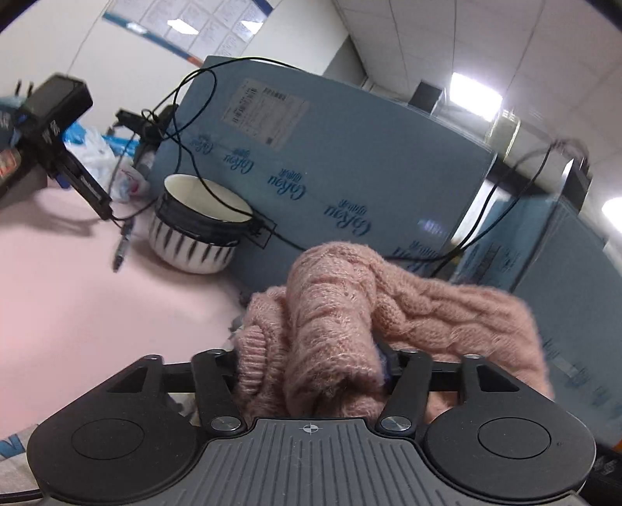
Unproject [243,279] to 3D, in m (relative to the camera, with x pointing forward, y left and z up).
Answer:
(0.353, 0.087, -0.014)

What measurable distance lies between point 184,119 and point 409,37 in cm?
288.1

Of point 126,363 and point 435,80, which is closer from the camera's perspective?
point 126,363

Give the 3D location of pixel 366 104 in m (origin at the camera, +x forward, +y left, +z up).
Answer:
(0.284, -0.059, 0.183)

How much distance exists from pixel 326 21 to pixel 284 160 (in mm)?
2994

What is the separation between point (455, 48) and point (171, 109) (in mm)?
2729

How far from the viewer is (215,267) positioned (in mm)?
304

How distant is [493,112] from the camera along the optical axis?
2.490m

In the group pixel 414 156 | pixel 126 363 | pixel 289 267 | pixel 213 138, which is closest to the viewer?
pixel 126 363

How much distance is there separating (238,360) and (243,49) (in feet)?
7.983

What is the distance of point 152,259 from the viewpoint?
283mm

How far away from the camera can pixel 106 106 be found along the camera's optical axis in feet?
3.847

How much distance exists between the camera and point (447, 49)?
1.929m

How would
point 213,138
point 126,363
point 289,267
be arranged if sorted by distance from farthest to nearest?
1. point 213,138
2. point 289,267
3. point 126,363

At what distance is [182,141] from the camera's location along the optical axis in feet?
1.289

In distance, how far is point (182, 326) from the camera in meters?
0.225

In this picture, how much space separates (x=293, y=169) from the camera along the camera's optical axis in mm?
325

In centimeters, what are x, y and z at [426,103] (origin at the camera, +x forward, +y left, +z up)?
(34.4, -16.2, 23.6)

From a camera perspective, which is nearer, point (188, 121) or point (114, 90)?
point (188, 121)

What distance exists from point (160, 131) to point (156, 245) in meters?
0.279

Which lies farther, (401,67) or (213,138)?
(401,67)

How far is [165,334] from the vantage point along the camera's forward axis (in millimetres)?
204

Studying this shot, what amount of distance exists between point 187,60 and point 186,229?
1.926 meters
